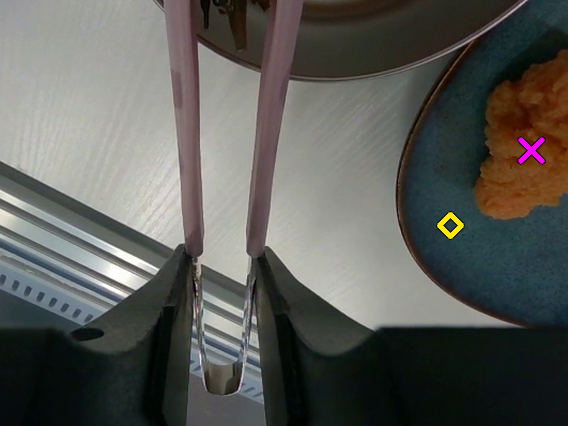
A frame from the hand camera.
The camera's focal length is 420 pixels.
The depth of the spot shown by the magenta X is 13 cm.
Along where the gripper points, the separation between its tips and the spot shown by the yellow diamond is 3 cm.
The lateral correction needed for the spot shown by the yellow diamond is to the right.
